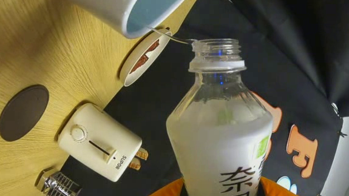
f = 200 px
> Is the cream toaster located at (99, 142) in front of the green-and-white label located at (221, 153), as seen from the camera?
no
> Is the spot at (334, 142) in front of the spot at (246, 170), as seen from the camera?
no
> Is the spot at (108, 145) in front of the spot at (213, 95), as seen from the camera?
no
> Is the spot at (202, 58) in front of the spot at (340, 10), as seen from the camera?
yes
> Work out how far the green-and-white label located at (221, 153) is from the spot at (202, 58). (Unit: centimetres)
5.0
